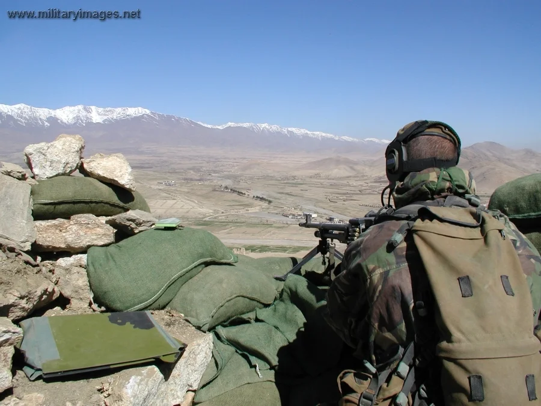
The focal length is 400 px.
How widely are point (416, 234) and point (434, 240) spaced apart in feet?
0.23

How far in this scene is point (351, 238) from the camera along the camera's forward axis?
11.1 feet

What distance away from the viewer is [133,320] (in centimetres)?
263

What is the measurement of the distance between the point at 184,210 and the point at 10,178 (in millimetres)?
33878

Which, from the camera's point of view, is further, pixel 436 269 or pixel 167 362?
pixel 167 362

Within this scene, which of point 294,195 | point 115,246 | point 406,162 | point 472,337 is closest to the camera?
point 472,337

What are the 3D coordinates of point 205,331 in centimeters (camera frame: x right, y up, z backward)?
(-45, -88, -278)

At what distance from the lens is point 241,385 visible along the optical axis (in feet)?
8.23

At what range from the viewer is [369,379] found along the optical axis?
158 cm

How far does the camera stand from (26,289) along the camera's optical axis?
2.39 meters

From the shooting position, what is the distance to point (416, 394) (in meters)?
1.52

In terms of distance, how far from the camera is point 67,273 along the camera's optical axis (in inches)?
116

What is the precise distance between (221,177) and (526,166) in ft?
193

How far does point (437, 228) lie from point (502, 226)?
25 cm

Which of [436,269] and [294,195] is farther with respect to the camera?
[294,195]

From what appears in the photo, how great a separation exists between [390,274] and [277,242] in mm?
24022

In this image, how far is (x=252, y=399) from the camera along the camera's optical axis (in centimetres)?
246

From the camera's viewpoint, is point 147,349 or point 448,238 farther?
point 147,349

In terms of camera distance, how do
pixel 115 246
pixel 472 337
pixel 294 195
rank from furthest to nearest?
1. pixel 294 195
2. pixel 115 246
3. pixel 472 337

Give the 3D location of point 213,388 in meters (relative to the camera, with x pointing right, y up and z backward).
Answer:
(-0.35, -1.16, -2.52)

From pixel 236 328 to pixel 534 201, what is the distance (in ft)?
6.98

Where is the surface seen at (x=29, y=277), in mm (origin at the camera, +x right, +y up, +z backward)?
(-1493, -462, -2500)

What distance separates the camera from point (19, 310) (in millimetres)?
2352
